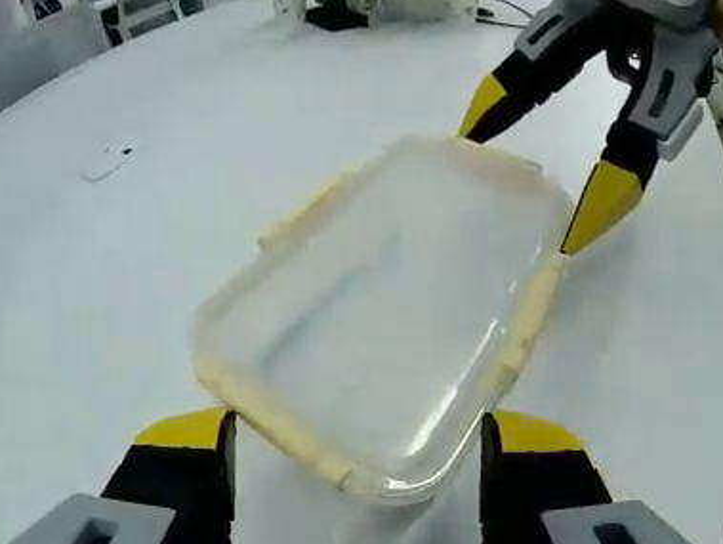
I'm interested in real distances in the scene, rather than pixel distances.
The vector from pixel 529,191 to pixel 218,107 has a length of 36.2 cm.
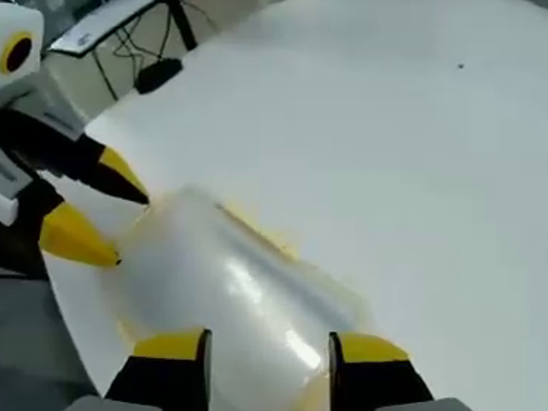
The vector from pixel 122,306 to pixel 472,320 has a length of 29.8 cm.
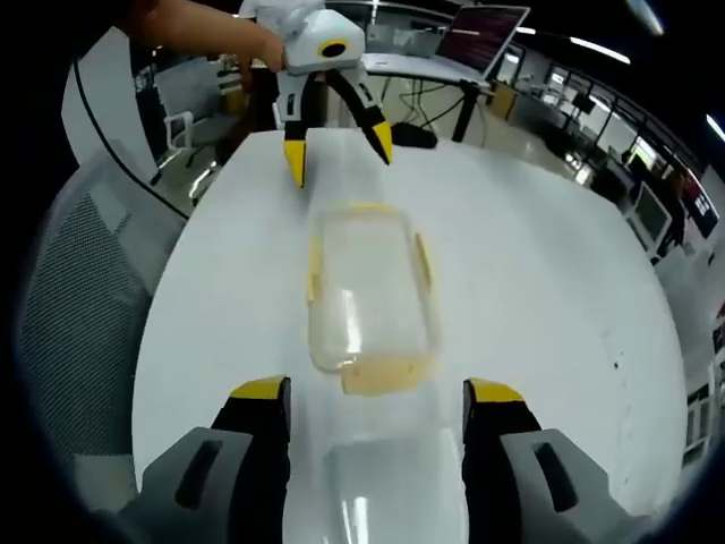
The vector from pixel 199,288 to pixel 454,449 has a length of 27.5 cm.
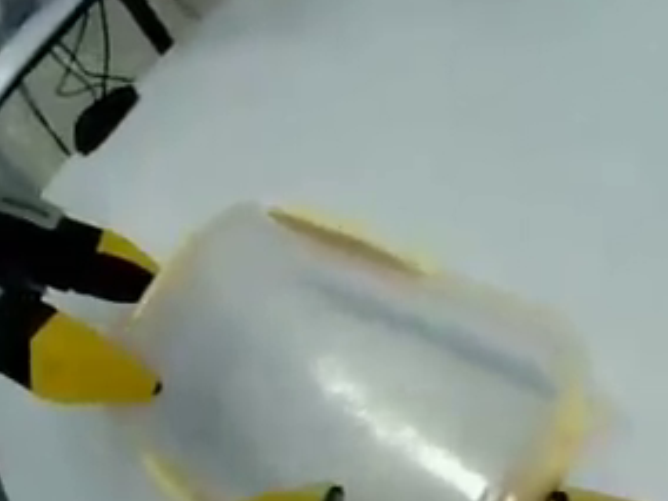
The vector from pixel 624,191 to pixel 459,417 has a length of 14.1 cm.
